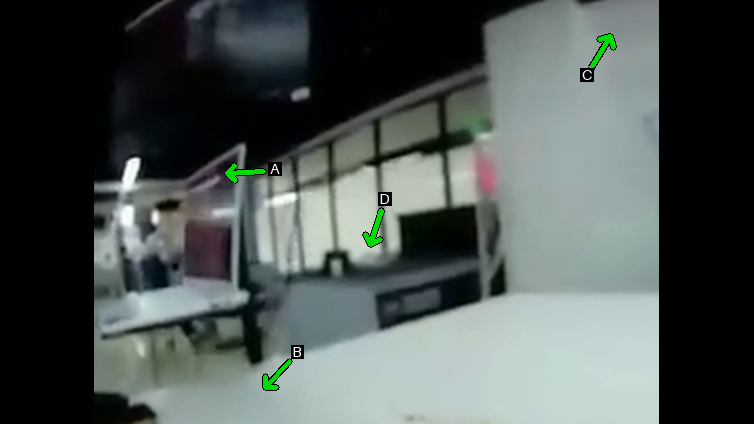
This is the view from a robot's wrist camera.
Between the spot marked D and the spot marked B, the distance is 4.29 meters.
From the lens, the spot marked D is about 4.89 meters away.
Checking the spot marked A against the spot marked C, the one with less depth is the spot marked A.
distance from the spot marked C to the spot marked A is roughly 2.72 meters
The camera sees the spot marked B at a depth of 0.60 meters.
